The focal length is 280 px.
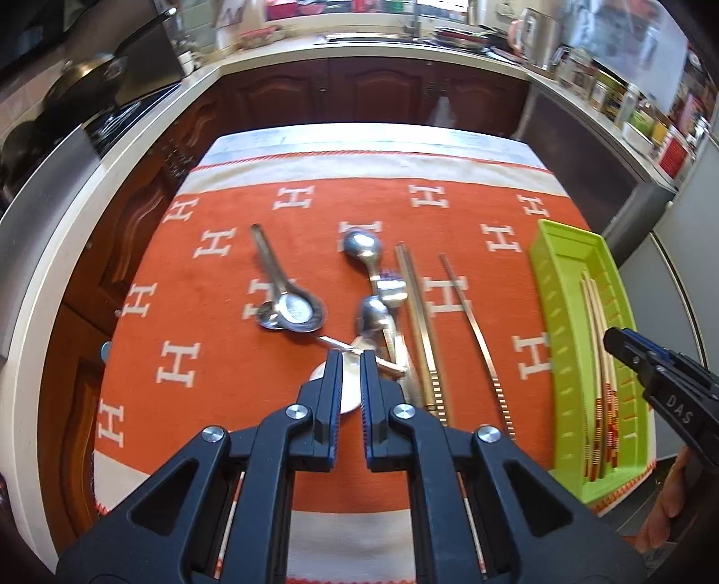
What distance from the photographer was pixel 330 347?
236 mm

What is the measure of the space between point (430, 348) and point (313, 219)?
197mm

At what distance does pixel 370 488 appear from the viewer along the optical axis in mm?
169

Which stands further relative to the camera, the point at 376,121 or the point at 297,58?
the point at 376,121

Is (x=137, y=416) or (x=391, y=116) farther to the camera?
(x=391, y=116)

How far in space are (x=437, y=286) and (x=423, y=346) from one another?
69mm

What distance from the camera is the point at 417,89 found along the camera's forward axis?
0.766 m

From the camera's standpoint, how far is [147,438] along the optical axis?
0.176 m

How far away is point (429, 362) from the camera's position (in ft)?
0.730

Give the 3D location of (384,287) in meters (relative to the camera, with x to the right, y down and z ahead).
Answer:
(0.029, 0.005, 0.250)

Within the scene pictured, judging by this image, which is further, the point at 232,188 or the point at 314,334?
the point at 232,188

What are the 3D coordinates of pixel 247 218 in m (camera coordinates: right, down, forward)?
(-0.133, -0.080, 0.325)

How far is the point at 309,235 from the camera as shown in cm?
30.6

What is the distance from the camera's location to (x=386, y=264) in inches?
11.17

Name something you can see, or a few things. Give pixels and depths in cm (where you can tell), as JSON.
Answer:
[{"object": "fork", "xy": [391, 288], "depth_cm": 24.8}, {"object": "white ceramic spoon", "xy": [348, 395]}, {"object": "metal soup spoon", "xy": [292, 308], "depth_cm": 24.7}, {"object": "pale counter", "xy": [360, 52], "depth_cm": 64.1}, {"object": "round metal spoon", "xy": [362, 245], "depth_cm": 28.3}, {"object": "green tray", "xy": [566, 252], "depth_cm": 28.3}]

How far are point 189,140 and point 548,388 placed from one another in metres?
0.832

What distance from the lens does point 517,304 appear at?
256 millimetres

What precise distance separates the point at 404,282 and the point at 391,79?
835 mm
